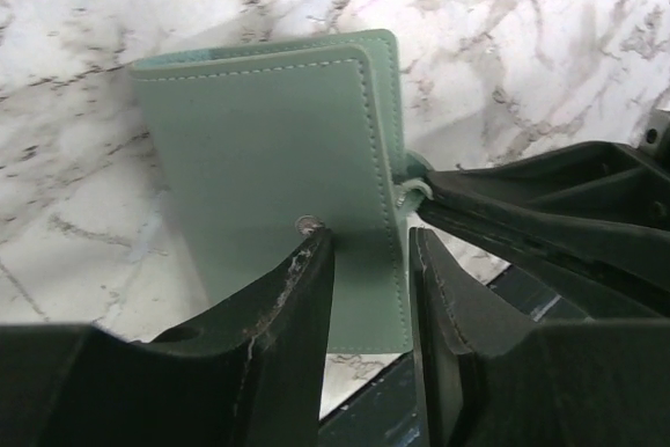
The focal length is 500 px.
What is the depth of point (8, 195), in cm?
13.6
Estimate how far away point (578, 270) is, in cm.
16.0
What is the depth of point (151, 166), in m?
0.160
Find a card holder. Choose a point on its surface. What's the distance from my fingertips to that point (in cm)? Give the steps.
Where the fingertips would meet: at (373, 238), depth: about 14.9 cm
Card holder: at (272, 116), depth: about 13.6 cm
Ahead = object depth - fingertip depth = 13.6 - 14.9 = -1.3 cm
Right of the fingertips: about -2.7 cm
Down from the fingertips: about -3.5 cm
Straight-line distance = sqrt(ahead^2 + right^2 + down^2) = sqrt((-1.3)^2 + (-2.7)^2 + (-3.5)^2) = 4.6 cm
